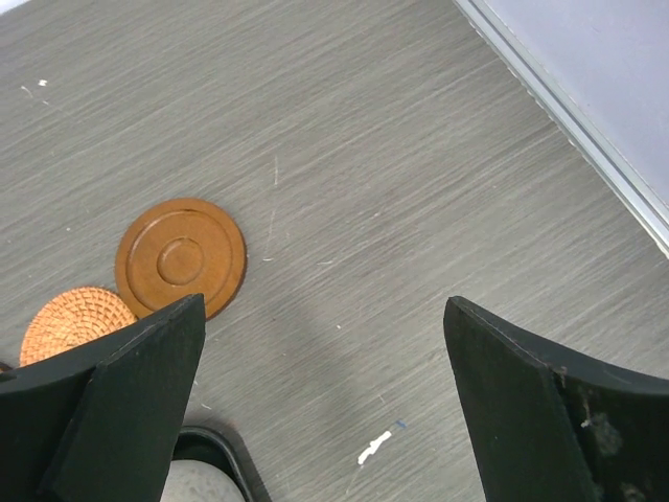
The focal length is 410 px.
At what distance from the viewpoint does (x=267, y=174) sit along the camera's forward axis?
0.364 meters

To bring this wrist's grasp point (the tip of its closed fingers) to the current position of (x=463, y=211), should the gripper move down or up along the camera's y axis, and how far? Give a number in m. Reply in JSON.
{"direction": "up", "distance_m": 0.055}

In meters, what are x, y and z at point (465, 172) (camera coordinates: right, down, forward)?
(0.118, -0.072, 0.354)

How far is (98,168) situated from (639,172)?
0.475 meters

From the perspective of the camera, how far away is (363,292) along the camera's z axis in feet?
1.087

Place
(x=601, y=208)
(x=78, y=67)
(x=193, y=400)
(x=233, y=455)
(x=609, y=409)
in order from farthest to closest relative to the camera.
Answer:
(x=78, y=67), (x=601, y=208), (x=193, y=400), (x=233, y=455), (x=609, y=409)

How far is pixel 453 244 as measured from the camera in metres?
0.338

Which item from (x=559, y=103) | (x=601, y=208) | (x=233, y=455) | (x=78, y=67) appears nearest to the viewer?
(x=233, y=455)

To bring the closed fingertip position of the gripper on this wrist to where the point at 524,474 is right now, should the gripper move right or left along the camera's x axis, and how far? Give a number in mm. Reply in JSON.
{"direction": "right", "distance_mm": 45}

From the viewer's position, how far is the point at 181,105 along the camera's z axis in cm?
38.8

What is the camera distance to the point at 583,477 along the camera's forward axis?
0.069 metres

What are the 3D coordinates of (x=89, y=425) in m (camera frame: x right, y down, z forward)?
(-0.046, 0.033, 0.078)

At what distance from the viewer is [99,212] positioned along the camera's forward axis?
1.191 ft

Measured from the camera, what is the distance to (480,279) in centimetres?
32.9

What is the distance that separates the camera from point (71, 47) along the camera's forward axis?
16.26 inches

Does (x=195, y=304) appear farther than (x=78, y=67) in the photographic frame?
No

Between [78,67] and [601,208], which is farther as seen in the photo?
[78,67]

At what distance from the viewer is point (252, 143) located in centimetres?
37.3

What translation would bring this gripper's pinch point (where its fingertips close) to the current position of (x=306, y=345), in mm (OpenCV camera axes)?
(-15, 53, 173)

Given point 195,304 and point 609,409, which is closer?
point 609,409

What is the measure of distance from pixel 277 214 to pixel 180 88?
6.50 inches

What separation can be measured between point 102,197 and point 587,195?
422 mm

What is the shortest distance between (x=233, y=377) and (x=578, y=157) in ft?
1.124

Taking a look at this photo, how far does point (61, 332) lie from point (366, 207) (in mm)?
271

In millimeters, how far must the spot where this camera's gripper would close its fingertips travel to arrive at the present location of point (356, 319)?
181

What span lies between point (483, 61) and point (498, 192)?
0.439 feet

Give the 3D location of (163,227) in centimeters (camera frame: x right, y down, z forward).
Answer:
(-14.0, -2.4, 34.6)
